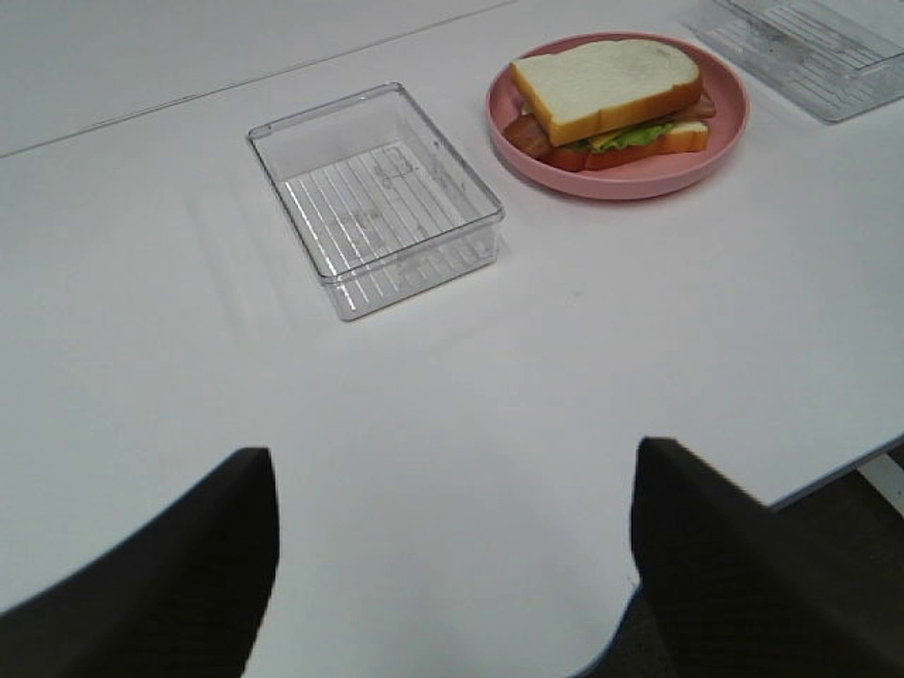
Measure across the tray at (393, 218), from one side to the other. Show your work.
Physical size ≈ 13.7 cm
Opposite edges: (298, 232), (456, 153)
Apparent size = √((456 − 298)² + (232 − 153)²) = 177 px
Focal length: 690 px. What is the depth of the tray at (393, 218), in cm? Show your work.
Distance from the camera = focal length × physical size / apparent size = 690 × 13.7 / 177 = 53.4 cm
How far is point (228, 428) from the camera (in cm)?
42.6
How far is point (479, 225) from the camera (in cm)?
46.6
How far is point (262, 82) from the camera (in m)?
0.687
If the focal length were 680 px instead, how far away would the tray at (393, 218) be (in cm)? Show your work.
Distance from the camera = focal length × physical size / apparent size = 680 × 13.7 / 177 = 52.6 cm
